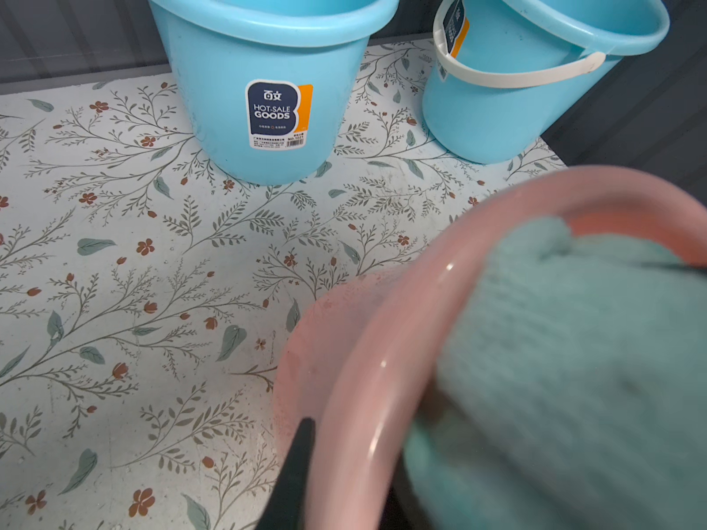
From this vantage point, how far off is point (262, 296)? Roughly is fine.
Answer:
Roughly 11 inches.
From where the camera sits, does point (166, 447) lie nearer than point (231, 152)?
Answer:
Yes.
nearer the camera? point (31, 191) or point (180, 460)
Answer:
Point (180, 460).
